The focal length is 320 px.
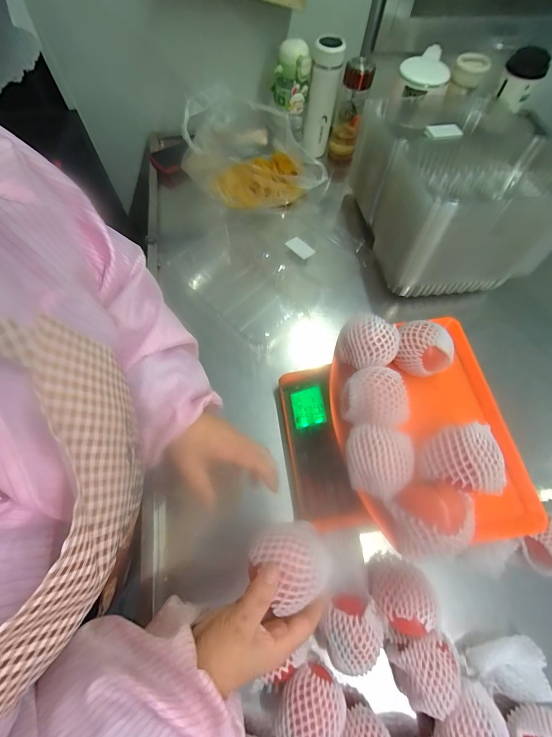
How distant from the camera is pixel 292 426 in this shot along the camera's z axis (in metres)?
0.522

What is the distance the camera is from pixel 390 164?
0.568 metres

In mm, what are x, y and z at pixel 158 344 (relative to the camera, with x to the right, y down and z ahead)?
(-133, -29, 355)

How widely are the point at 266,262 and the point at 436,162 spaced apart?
0.366 m

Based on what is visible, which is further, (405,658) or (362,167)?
(362,167)

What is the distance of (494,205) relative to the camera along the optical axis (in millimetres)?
451

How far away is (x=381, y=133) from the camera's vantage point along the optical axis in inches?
22.51

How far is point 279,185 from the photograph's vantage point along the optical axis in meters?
0.720

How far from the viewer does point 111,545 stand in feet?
0.821

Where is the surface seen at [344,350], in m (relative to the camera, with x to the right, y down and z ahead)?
(0.092, -0.027, 0.439)

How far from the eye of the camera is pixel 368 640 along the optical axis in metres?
0.396

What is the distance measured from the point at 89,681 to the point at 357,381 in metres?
0.363

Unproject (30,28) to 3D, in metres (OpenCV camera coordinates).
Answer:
(-0.424, -0.587, 0.493)

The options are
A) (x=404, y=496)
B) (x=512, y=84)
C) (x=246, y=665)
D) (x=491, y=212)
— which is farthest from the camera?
(x=512, y=84)

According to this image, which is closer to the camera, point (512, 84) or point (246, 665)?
point (246, 665)

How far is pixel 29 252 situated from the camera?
0.196 meters

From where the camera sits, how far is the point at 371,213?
69.3 centimetres

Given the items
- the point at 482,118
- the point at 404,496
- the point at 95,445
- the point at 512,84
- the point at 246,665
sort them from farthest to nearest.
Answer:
1. the point at 512,84
2. the point at 482,118
3. the point at 404,496
4. the point at 246,665
5. the point at 95,445

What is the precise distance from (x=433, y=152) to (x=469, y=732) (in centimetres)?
78.7

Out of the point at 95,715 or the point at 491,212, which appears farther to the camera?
the point at 491,212

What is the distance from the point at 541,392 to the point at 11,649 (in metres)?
0.754

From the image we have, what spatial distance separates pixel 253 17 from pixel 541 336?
33.52 inches

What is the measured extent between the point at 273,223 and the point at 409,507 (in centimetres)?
64.7
